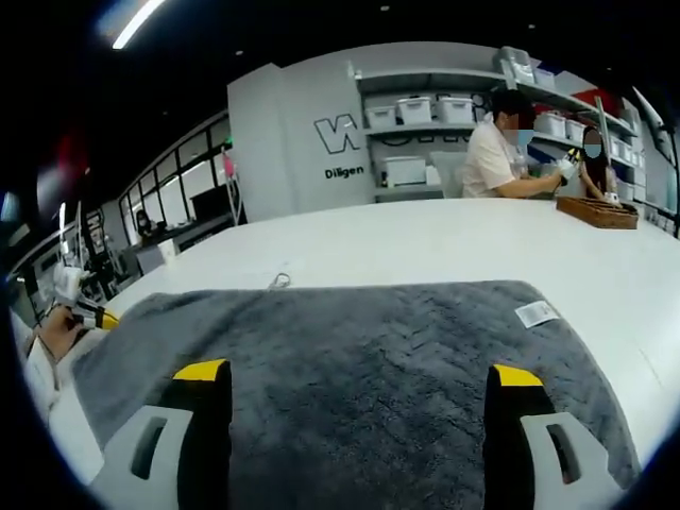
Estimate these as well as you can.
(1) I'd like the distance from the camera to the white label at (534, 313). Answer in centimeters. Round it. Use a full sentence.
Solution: In camera coordinates, the white label at (534, 313) has a depth of 18 centimeters.
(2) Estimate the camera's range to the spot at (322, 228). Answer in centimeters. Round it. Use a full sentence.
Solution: The z-distance from the camera to the spot at (322, 228) is 65 centimeters.
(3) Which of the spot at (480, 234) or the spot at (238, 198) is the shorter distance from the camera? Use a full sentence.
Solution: Of the spot at (480, 234) and the spot at (238, 198), the camera is closer to the spot at (480, 234).
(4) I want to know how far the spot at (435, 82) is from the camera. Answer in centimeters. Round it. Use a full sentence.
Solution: Looking through the camera, the spot at (435, 82) is about 159 centimeters away.
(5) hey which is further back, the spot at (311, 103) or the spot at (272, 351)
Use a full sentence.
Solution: Of the spot at (311, 103) and the spot at (272, 351), the camera is farther from the spot at (311, 103).
